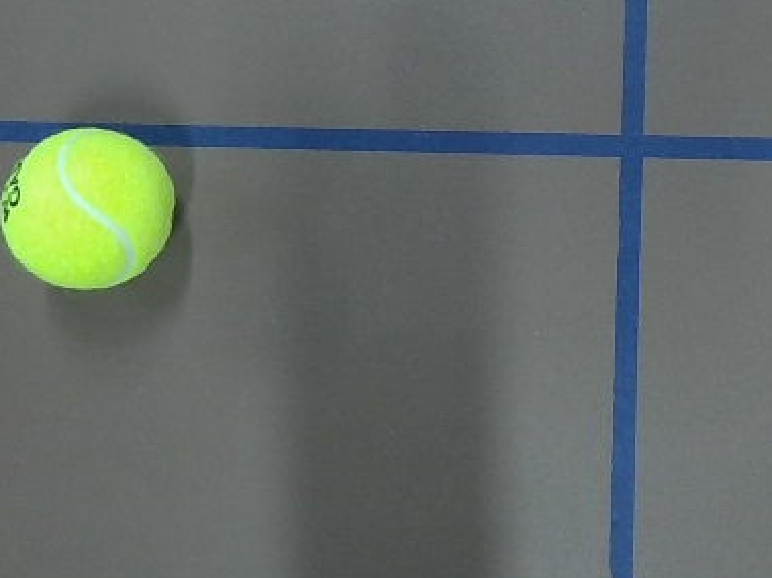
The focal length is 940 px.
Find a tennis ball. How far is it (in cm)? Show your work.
Position in the image: (86, 207)
Endpoints: (86, 127), (86, 289)
Apparent span = 289 - 127 = 162 px
Physical span ≈ 6.6 cm
Depth = focal length × physical span / apparent span = 940 × 6.6 / 162 = 38.3 cm
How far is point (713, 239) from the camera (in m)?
0.408
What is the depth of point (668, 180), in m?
0.412
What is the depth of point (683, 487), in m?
0.402
